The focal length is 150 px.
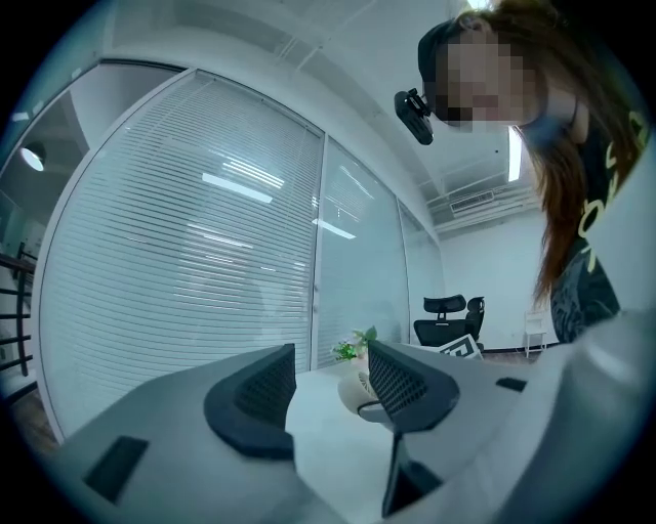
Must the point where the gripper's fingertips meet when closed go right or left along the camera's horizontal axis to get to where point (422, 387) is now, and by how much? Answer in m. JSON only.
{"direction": "right", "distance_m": 0.030}

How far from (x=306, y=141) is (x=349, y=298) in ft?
3.484

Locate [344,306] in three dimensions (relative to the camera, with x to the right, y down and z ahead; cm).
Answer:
(7.8, 23.0, 80.0)

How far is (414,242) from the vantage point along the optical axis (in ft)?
5.932

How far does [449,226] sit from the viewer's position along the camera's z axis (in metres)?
2.785

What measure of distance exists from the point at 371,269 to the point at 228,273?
0.845 metres

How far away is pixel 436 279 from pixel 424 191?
6.057 ft

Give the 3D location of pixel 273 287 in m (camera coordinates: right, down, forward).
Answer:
(-0.222, 0.093, 0.579)

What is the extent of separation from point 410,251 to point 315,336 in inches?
57.64

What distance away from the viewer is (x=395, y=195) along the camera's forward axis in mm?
1667

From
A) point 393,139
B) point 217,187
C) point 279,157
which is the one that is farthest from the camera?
point 393,139

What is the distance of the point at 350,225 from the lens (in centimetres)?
96.4

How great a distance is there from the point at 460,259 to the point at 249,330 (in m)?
3.881

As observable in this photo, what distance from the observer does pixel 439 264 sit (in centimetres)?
273.4

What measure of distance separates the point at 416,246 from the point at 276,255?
182.4 cm

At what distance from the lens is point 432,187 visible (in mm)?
2626

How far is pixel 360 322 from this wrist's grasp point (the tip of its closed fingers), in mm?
823

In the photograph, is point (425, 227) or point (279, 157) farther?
point (425, 227)

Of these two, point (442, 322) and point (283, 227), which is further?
point (442, 322)

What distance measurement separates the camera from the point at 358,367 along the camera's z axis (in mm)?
487

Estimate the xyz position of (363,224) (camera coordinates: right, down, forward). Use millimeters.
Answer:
(236, -277, 1071)

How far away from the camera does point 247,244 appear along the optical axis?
0.542 meters

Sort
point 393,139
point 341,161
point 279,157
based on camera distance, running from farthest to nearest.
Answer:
point 393,139 → point 341,161 → point 279,157

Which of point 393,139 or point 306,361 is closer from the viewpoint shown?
point 306,361

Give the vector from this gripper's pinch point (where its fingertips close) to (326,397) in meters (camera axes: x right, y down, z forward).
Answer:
(-0.019, 0.358, 0.274)

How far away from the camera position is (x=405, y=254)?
150.3 centimetres

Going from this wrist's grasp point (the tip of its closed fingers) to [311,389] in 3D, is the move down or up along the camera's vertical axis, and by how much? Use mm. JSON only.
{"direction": "down", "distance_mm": 369}
